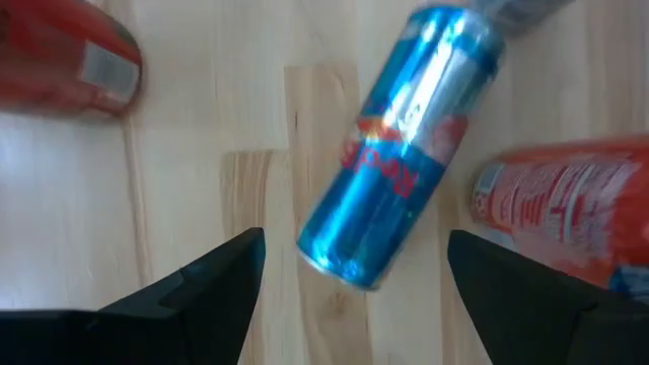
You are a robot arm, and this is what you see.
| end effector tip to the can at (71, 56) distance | 143 millimetres |
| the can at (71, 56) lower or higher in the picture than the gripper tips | Higher |
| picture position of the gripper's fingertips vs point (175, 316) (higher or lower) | Higher |
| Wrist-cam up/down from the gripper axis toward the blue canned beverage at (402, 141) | Up |
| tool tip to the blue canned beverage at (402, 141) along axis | 44 millimetres |
